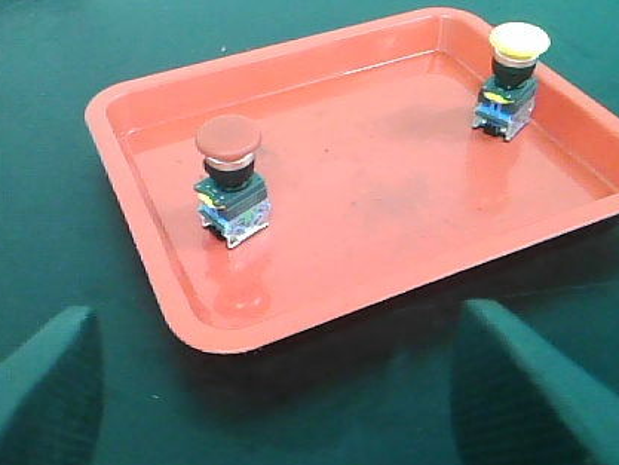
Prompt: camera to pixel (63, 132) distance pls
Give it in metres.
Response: About 0.544 m.

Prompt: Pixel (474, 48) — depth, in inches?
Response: Maybe 23.4 in.

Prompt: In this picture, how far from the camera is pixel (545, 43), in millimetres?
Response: It's roughly 489 mm from the lens.

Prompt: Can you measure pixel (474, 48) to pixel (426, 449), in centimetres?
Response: roughly 35.0 cm

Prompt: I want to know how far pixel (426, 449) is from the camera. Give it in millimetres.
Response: I'd say 369 mm.

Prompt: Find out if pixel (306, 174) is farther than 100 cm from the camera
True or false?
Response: false

